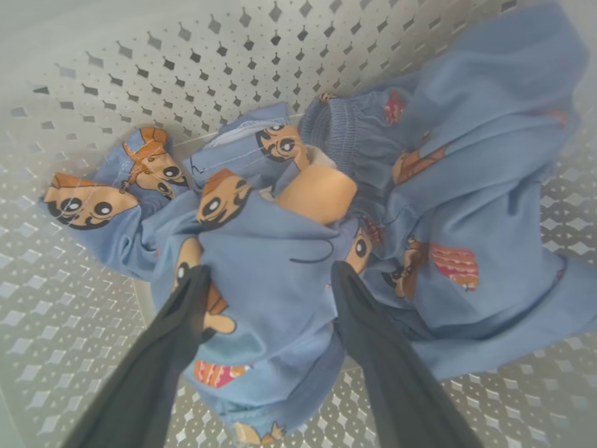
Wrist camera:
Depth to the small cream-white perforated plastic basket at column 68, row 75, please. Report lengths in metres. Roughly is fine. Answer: 0.10 metres
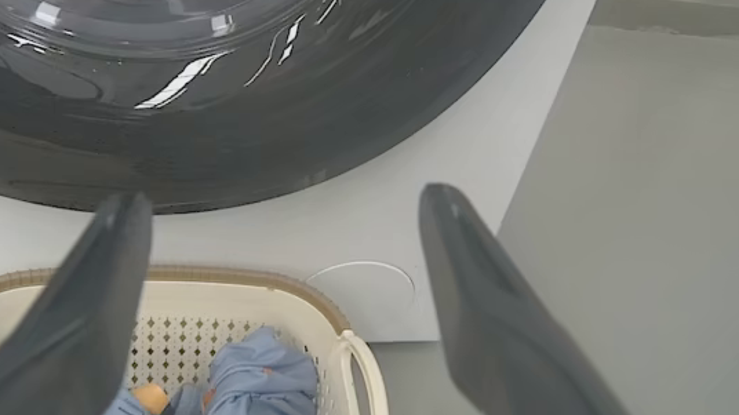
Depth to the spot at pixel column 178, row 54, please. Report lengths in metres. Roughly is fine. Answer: 0.39 metres
